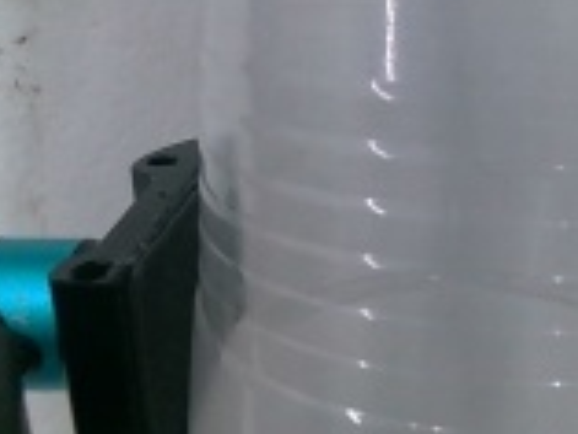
| the spot at (97,332) range from camera | 3.1 in |
| the spot at (178,64) depth value | 7.0 in |
| distance from camera to the spot at (473,365) | 3.4 in |
| sensor-to-spot at (20,185) distance | 7.1 in |
| the spot at (134,31) camera distance | 7.1 in |
| spatial distance the spot at (473,365) to the spot at (20,185) | 4.9 in |
| the spot at (178,64) to the spot at (163,233) straight line | 3.8 in |
